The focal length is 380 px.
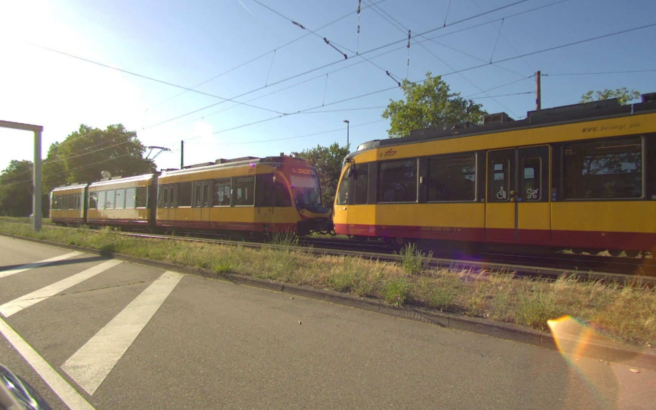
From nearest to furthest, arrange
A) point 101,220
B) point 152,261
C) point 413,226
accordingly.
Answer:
point 152,261
point 413,226
point 101,220

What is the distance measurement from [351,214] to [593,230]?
717cm

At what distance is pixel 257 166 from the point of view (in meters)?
16.8

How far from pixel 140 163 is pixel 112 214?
5332cm

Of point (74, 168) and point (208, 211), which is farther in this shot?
point (74, 168)

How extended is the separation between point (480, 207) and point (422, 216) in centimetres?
171

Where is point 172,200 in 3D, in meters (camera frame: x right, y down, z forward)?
(-8.76, -0.28, 21.75)

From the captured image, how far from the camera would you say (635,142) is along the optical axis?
8064 millimetres

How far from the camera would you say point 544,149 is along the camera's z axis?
9.24 m

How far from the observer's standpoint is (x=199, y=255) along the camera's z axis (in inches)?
438

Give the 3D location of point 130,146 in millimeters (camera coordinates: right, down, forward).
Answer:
(-40034, -11484, 78282)

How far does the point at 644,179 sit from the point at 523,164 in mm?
2374

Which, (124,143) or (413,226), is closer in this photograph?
(413,226)

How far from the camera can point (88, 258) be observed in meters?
13.0

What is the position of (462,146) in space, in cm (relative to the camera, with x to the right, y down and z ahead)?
(373, -158, 1059)

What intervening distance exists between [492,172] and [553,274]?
281cm

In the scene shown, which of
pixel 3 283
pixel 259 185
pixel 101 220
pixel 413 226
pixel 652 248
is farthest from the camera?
pixel 101 220

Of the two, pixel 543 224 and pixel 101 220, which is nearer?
pixel 543 224

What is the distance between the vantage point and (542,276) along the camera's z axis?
826 centimetres

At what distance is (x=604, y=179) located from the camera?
330 inches

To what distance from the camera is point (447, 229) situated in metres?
10.7

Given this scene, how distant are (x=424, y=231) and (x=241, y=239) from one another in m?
9.36

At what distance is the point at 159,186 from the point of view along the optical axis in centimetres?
2298
